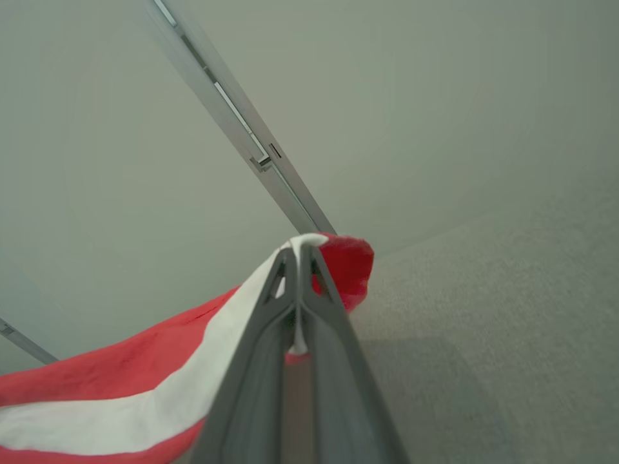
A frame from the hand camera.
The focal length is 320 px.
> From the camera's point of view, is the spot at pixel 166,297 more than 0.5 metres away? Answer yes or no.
yes
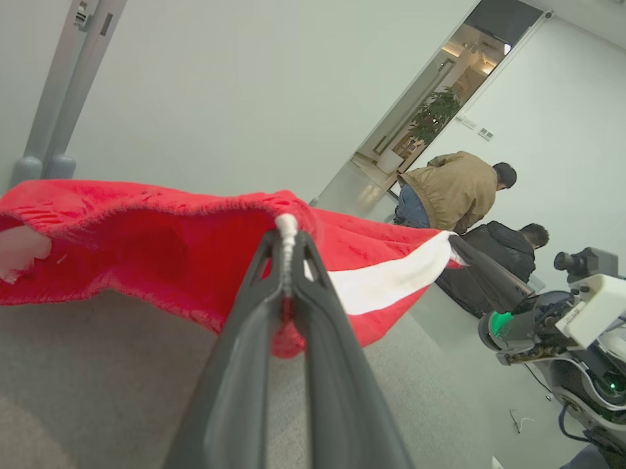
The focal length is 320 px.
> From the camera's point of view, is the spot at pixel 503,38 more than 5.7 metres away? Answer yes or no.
no
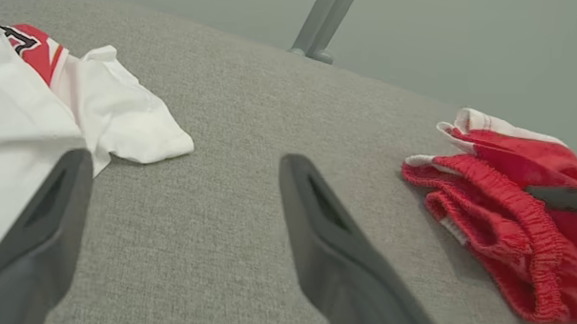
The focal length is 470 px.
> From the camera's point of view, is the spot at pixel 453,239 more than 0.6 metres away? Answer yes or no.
no
